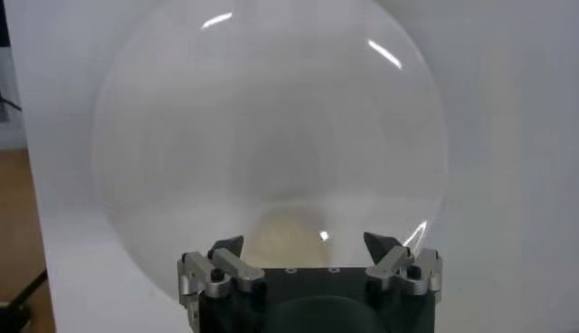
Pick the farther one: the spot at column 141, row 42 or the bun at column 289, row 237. The bun at column 289, row 237
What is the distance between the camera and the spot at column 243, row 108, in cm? 27.3 cm
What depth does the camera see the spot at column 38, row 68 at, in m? 0.249 m
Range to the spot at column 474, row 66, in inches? 12.2 in
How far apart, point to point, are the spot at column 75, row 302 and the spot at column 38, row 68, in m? 0.205 m
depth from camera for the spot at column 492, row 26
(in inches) 12.3 in
